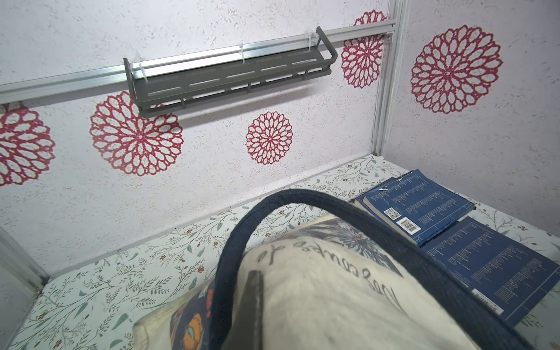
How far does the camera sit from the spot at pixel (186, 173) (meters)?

0.585 meters

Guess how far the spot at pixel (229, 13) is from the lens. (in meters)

0.454 meters

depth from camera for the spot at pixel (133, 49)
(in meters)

0.423 meters

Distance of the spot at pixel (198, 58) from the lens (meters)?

0.456 meters

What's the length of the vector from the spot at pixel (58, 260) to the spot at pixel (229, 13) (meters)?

0.769 meters

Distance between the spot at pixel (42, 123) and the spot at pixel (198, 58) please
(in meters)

0.360 meters

